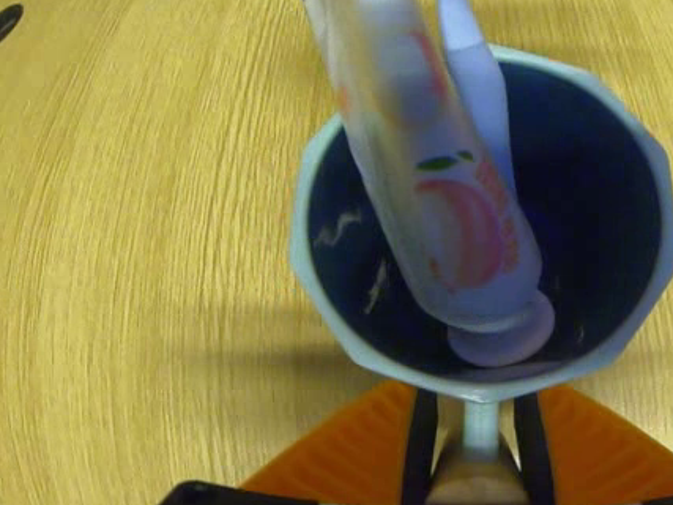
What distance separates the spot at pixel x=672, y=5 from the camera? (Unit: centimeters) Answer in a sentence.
Along the camera's viewing axis, the spot at pixel x=672, y=5 is 21.7 centimeters out.
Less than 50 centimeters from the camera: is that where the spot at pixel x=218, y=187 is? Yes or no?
Yes
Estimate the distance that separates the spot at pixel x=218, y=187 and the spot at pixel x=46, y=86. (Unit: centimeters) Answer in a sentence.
The spot at pixel x=218, y=187 and the spot at pixel x=46, y=86 are 19.4 centimeters apart.
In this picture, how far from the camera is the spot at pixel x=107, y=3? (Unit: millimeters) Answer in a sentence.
Looking through the camera, the spot at pixel x=107, y=3 is about 326 millimeters away.
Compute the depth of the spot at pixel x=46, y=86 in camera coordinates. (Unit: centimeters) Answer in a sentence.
The spot at pixel x=46, y=86 appears at a camera distance of 31.5 centimeters.
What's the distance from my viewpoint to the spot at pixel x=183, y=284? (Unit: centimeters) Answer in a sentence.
Along the camera's viewing axis, the spot at pixel x=183, y=284 is 24.4 centimeters out.
